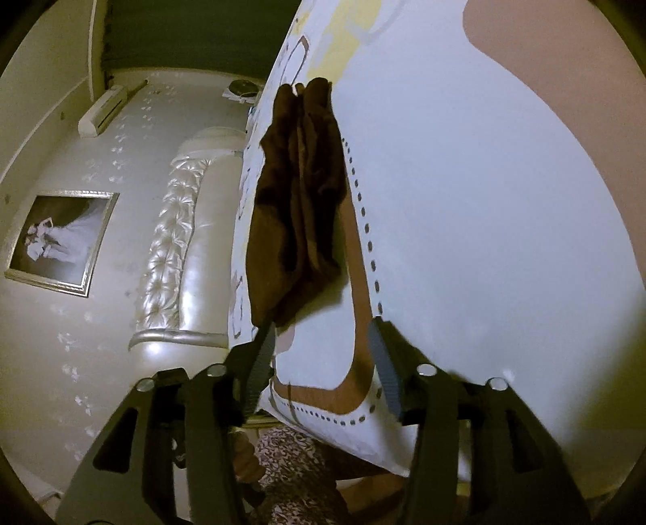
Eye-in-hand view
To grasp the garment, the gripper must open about 6.2 cm.
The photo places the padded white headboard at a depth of 121.0 cm.
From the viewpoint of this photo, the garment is 17.0 cm away.
